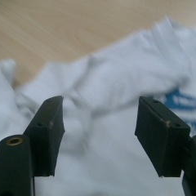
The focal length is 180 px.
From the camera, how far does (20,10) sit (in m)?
0.271

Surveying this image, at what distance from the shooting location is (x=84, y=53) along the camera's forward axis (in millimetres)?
221

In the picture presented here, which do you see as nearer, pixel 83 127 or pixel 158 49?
pixel 83 127

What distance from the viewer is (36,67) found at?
20.8 centimetres

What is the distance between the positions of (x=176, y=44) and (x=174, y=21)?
5.6cm

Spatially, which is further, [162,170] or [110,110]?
[110,110]

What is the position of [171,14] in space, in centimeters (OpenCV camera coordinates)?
(10.5, -12.2, 26.5)

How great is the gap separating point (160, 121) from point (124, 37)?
18.2 centimetres

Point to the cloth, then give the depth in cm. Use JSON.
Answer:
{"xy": [139, 61], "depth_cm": 21.1}

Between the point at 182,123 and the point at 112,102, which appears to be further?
the point at 112,102

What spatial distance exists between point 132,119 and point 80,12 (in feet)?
0.614

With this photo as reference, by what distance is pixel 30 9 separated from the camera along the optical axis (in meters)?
0.273

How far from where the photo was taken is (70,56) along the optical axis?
0.219 m

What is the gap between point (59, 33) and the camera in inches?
9.53

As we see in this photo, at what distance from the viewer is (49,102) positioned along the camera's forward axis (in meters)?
0.093

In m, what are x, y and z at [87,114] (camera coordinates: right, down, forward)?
(-0.010, 0.016, 0.174)

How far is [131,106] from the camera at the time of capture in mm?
180

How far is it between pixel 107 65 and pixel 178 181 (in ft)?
0.435
